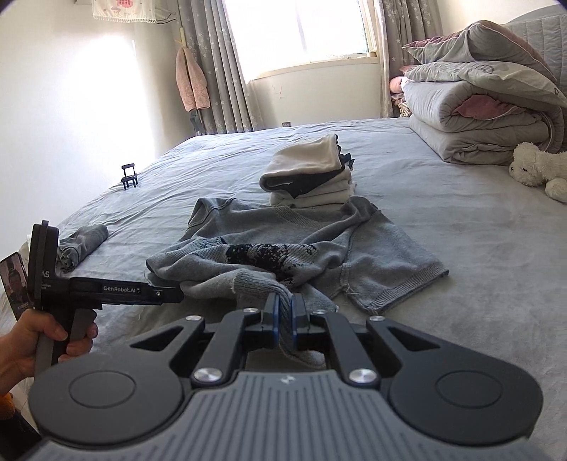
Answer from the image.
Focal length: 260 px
How far does the spot at (421, 385) sit from the spot at (464, 197) in centimeters? Tell me briefly.
Estimated: 55.6 cm.

If you measured straight from the spot at (241, 211) to the spot at (375, 70) with a ruler, what would you get in centimeters? Tell me briefly.
My estimate is 229.8 cm.

Estimate the camera's range to the spot at (464, 197). (in centimeters) Tell me briefly.
46.5 cm or so.

From the camera's viewpoint, is the spot at (106, 233) closer in than the spot at (405, 289)?
no

